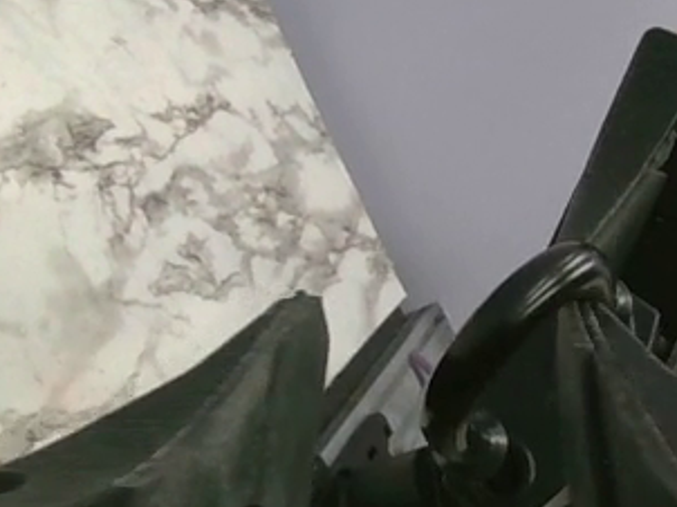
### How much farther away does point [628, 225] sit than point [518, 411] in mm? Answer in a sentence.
Point [628, 225] sits 55mm further back.

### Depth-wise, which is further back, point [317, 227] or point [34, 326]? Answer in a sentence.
The more distant is point [317, 227].

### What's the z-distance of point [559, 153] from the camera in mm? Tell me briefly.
Somewhere near 756mm.

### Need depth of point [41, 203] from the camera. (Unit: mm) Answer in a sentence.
It's 446mm away.

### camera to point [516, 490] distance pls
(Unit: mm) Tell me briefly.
Approximately 167mm.

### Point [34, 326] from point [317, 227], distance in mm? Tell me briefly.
roughly 311mm

